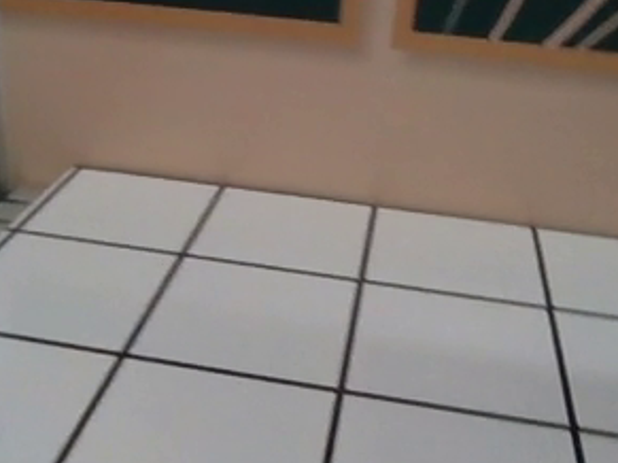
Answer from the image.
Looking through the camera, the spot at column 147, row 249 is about 46.7 cm away.
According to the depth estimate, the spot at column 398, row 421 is 35.1 cm from the camera.
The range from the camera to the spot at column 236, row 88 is 52.6 cm.
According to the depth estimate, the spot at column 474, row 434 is 34.9 cm from the camera.
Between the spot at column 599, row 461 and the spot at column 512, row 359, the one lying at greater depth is the spot at column 512, row 359.
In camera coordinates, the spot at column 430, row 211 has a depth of 54.3 cm.
